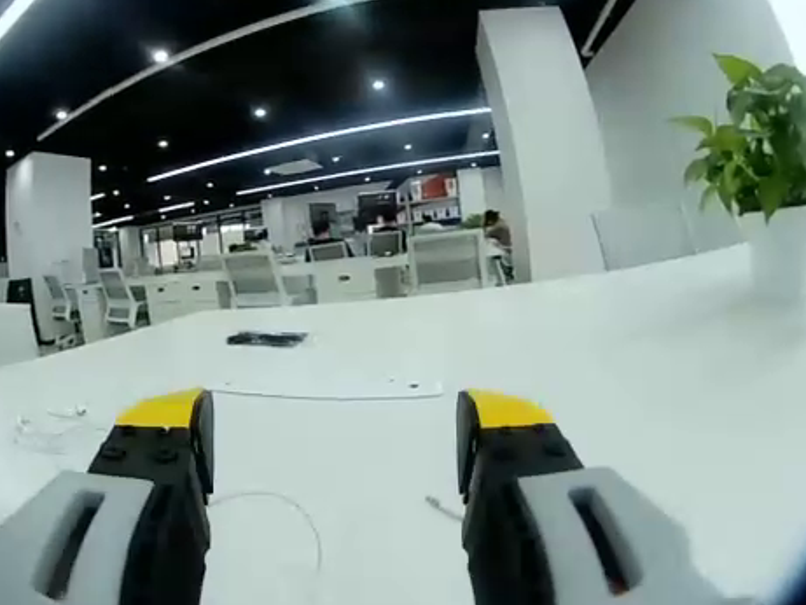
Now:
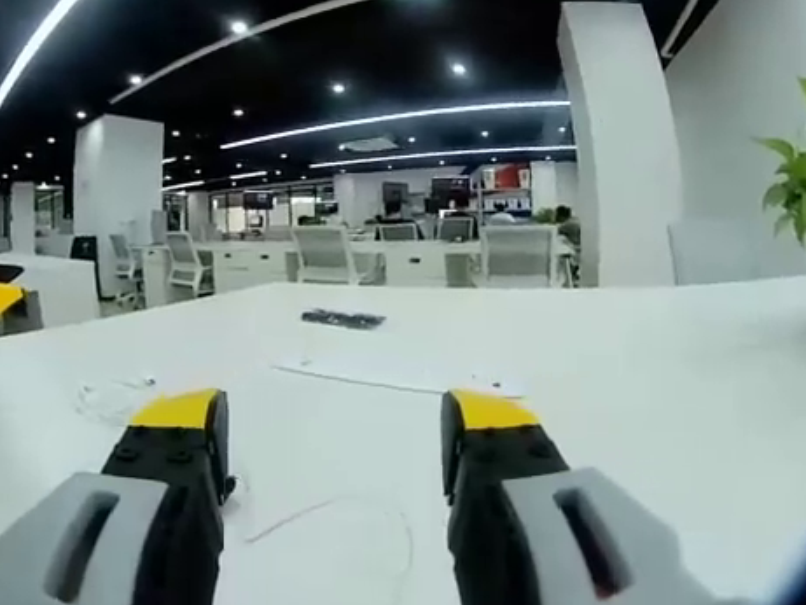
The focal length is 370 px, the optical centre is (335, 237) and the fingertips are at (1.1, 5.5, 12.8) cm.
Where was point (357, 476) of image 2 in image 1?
[279, 482]
